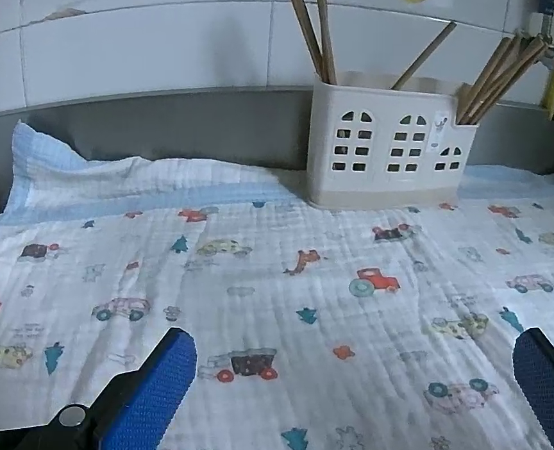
Query: What is the depth value of pixel (x=235, y=359) in centimetres? Digits only.
Result: 26.7
Query: What is the depth value of pixel (x=174, y=148) in centimetres? Digits only.
Result: 47.5
Query: Say the depth of pixel (x=109, y=233). Give it in centimetres. Digits only.
Result: 39.5
